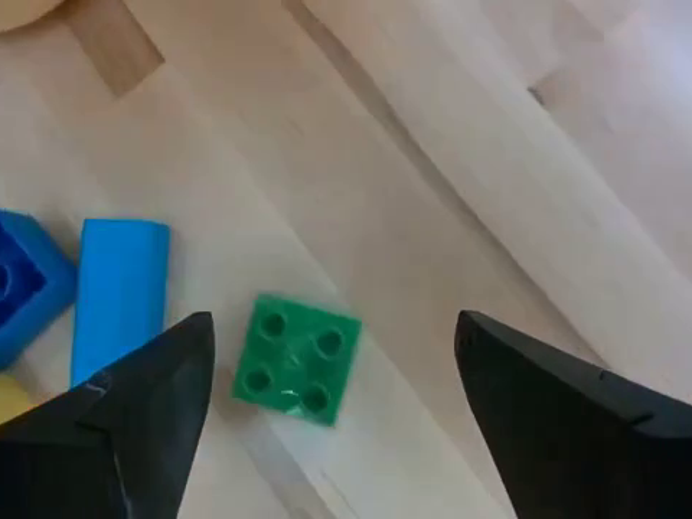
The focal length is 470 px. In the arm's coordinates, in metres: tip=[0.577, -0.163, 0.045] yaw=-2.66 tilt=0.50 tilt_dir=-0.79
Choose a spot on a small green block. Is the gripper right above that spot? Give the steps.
Small green block: pixel (299, 351)
Where the gripper would land: (353, 332)
Error right in the picture ≈ -0.015 m
Error up in the picture ≈ -0.006 m
Picture right, in the arm's axes = (cos(yaw), sin(yaw)) = (cos(-2.66), sin(-2.66)) = (-0.886, -0.463)
Picture up, in the arm's axes = (-sin(yaw), cos(yaw)) = (0.463, -0.886)
Move = error right × picture right + error up × picture up = -0.015 × (-0.886, -0.463) + (-0.006) × (0.463, -0.886) = (0.011, 0.012) m
Target = tip + move = (0.577, -0.163) + (0.011, 0.012) = (0.588, -0.151) m
Distance to move = √(0.011² + 0.012²) = 0.016 m
Lined up (within 0.02 m)? 0.016 < 0.02, so yes
